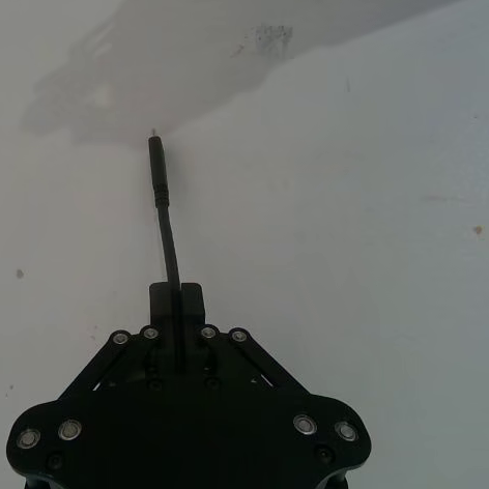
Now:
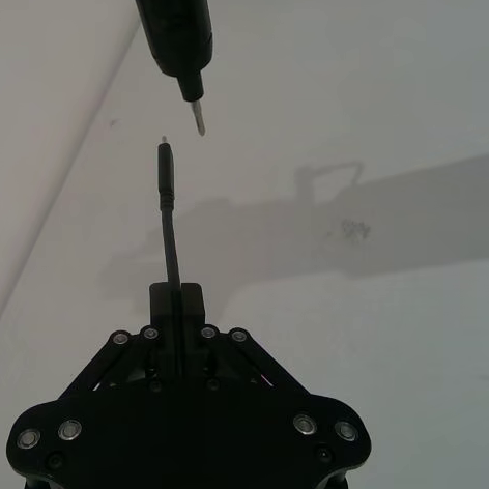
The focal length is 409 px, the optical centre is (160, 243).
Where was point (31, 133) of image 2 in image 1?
out of view
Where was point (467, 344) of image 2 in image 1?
[406, 159]
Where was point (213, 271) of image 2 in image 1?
[104, 118]
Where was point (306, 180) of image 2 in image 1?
out of view
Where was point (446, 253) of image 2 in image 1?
[384, 51]
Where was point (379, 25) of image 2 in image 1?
out of view
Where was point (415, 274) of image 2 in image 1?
[347, 82]
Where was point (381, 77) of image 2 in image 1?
out of view
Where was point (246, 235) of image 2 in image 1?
[141, 66]
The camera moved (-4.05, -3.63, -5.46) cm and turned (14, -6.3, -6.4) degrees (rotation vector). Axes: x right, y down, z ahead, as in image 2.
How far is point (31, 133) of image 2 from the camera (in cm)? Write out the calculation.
Match in image 1: out of view, so can't triangulate
Depth by eye: about 49.0 cm
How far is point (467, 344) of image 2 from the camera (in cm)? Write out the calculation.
Match in image 1: (406, 159)
Lens distortion: small
With the camera's turn undone = (406, 159) rotated by (-14, 6.3, 6.4) degrees = (471, 290)
Disparity in y = 290 - 344 = -54 px
Pixels from centre = 290 - 243 = 47 px
Depth = (focal length * move down - pixels from centre * move ahead) / disparity = (409 * (-3.63) - 47 * (-5.46)) / (-54) = (-1484.67 - (-256.62)) / (-54) = -1228.05 / (-54) = 22.7 cm
